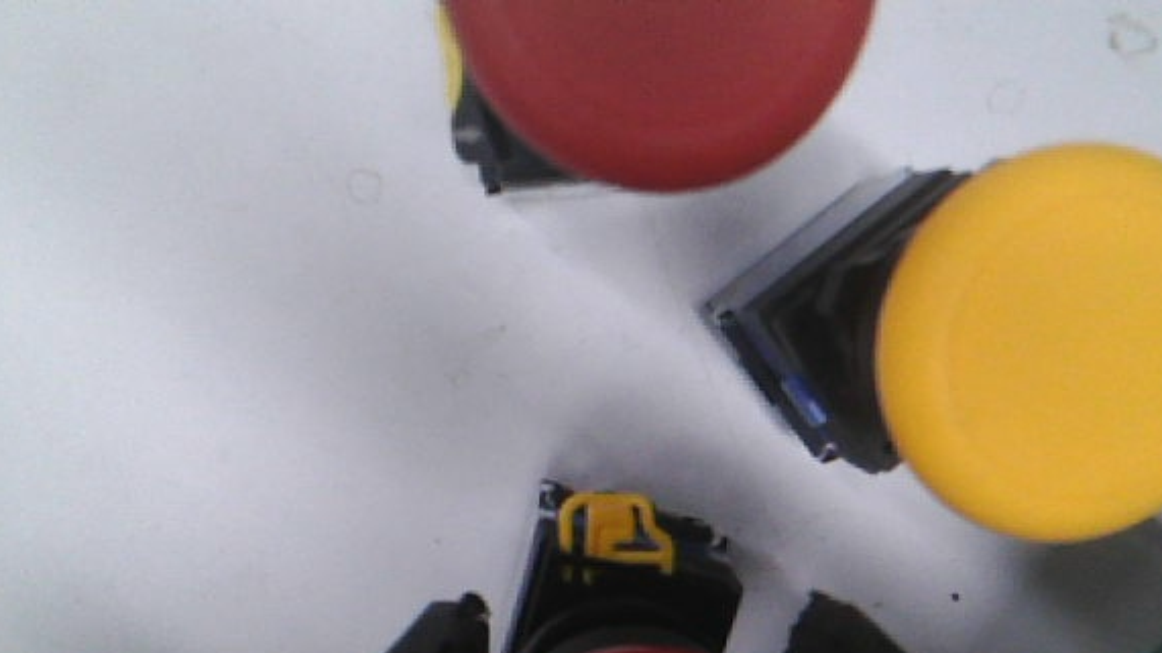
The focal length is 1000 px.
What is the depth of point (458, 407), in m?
0.165
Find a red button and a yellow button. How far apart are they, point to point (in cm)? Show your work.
Red button: pixel (635, 92), depth ≈ 8.5 cm
Yellow button: pixel (1071, 316), depth ≈ 9.5 cm
Difference across the image ≈ 4.5 cm
Depth difference = 9.5 - 8.5 = 1.0 cm
Distance = √(difference across the image² + depth difference²) = √(4.5² + 1.0²) = 4.6 cm
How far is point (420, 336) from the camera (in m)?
0.162
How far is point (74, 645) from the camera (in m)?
0.163
